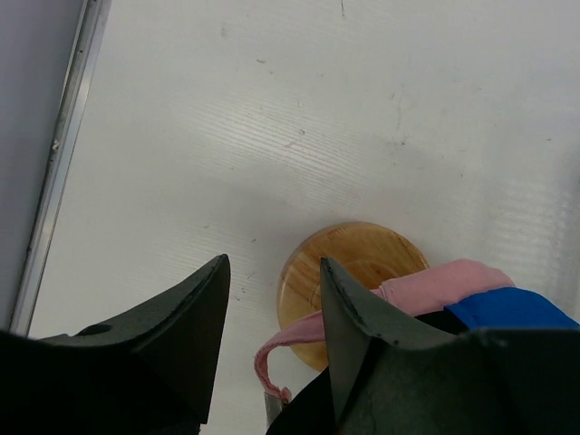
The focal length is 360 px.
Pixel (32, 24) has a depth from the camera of 291 mm.
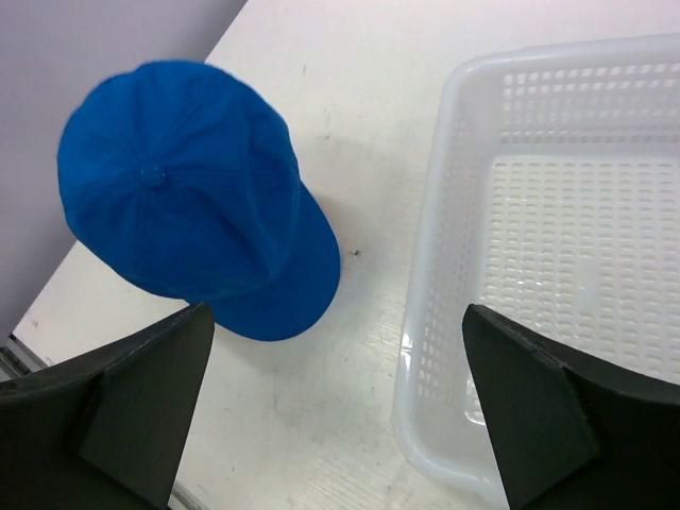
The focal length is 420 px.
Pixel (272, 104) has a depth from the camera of 580 mm.
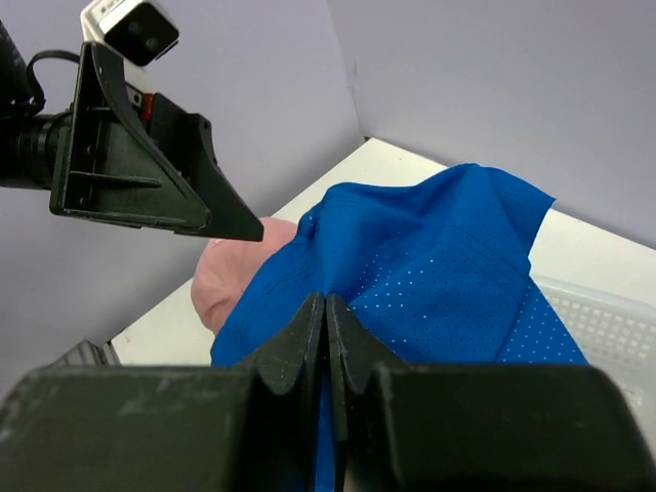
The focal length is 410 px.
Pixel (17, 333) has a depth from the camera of 691 mm.
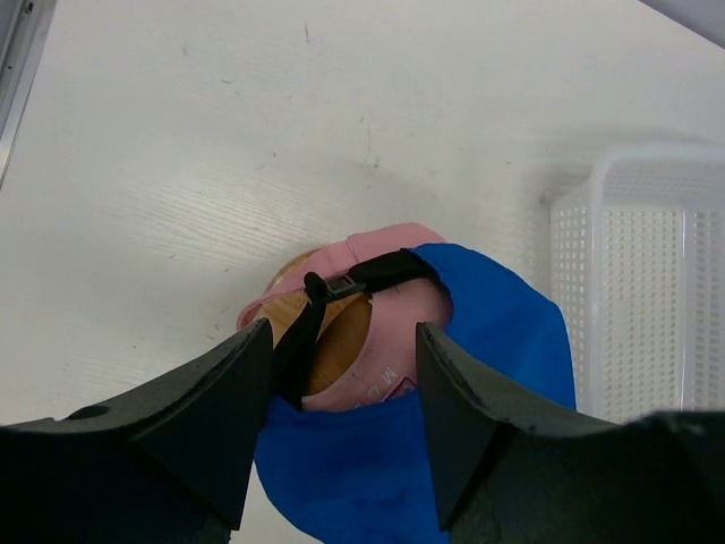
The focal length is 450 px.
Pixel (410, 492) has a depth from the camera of 192 mm.
